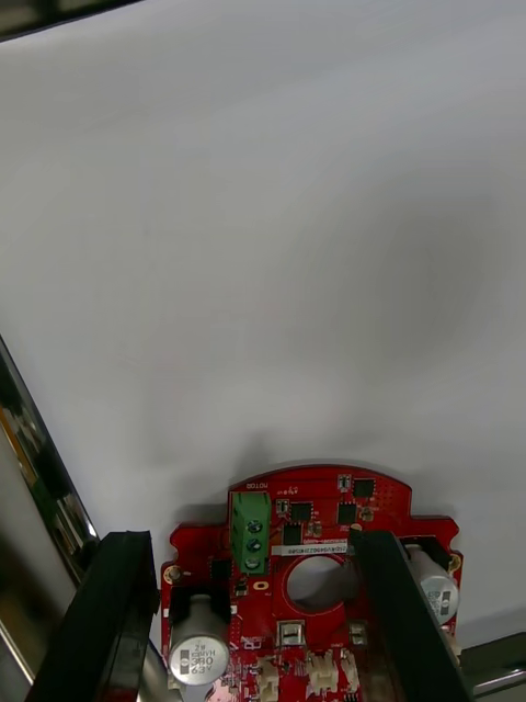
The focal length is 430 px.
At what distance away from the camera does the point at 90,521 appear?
122 mm

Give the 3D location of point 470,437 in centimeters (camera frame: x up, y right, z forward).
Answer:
(-2.9, 6.4, 12.6)

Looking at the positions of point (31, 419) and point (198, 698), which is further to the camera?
point (198, 698)

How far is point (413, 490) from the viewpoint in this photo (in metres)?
0.129

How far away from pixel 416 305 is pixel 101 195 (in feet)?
0.276

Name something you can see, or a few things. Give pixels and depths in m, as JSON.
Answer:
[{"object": "circuit board", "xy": [317, 548], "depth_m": 0.125}]

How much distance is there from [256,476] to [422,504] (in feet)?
0.173

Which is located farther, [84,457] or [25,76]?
[84,457]

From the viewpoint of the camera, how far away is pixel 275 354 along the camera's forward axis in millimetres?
114

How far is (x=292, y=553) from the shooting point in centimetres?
12.5

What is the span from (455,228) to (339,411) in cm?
5.7

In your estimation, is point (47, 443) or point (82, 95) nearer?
point (82, 95)

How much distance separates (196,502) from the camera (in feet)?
0.405

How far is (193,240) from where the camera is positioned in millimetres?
105

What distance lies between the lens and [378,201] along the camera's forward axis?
0.107 metres

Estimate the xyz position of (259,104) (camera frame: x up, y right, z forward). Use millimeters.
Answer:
(54, 2, 99)

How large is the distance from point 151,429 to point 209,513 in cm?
3.1

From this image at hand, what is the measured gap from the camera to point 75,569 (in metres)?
0.119
